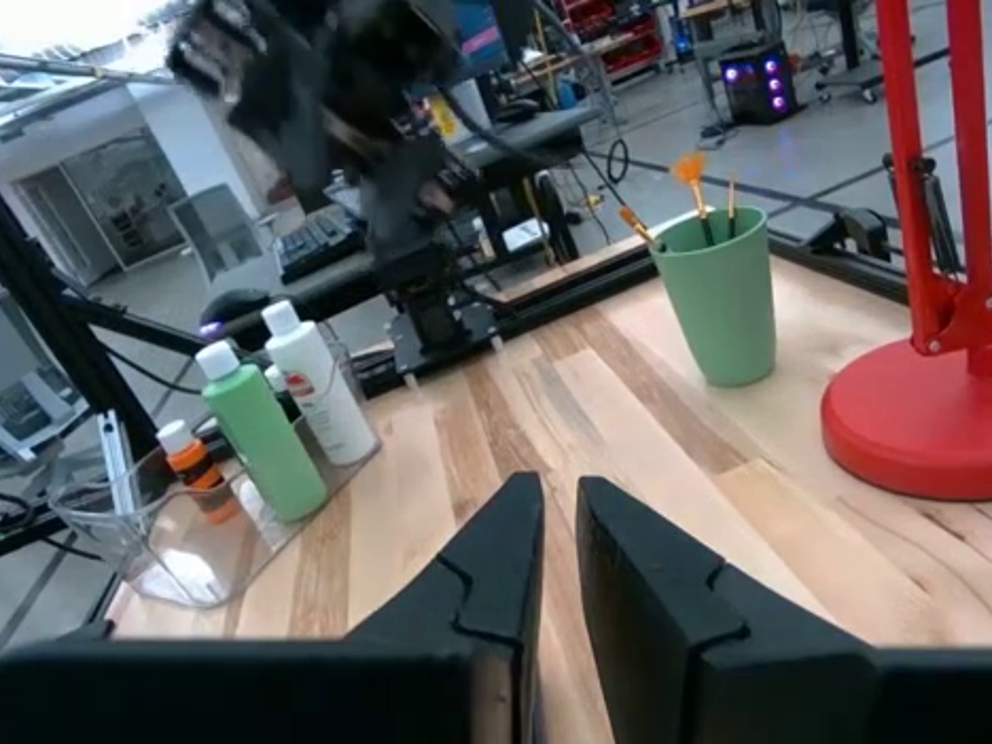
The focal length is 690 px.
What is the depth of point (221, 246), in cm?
448.1
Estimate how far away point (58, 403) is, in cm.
308.6
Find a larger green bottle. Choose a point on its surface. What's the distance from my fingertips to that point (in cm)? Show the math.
Where the fingertips would meet: at (567, 505), depth ≈ 10.9 cm
Larger green bottle: at (238, 395), depth ≈ 56.3 cm
Forward = object depth − fingertip depth = 56.3 − 10.9 = 45.4 cm
Right of the fingertips ≈ -22.4 cm
Down from the fingertips ≈ -1.2 cm
Distance = √(forward² + right² + down²) = √(45.4² + (-22.4)² + (-1.2)²) = 50.6 cm
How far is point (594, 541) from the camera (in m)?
0.090
